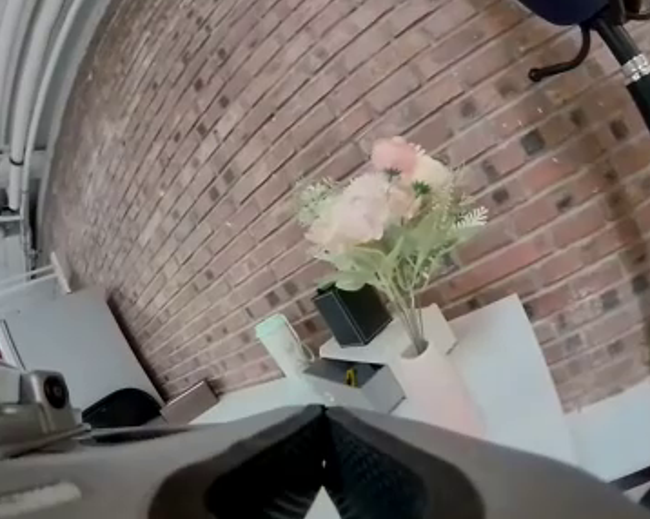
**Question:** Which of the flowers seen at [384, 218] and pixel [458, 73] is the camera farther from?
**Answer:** Measured from the camera, the farther of the flowers seen at [384, 218] and pixel [458, 73] is pixel [458, 73].

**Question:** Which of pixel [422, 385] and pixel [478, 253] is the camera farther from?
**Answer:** Measured from the camera, the farther of pixel [422, 385] and pixel [478, 253] is pixel [478, 253].

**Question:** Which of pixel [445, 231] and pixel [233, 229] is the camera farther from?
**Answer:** Measured from the camera, the farther of pixel [445, 231] and pixel [233, 229] is pixel [233, 229].

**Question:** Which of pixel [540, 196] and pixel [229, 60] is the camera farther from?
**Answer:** Measured from the camera, the farther of pixel [540, 196] and pixel [229, 60] is pixel [229, 60].

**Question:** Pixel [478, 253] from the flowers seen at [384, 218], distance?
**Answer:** The distance from pixel [478, 253] to the flowers seen at [384, 218] is 39.2 cm.

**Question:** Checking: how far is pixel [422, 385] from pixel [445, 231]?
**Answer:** Pixel [422, 385] and pixel [445, 231] sit about 14.1 cm from each other.

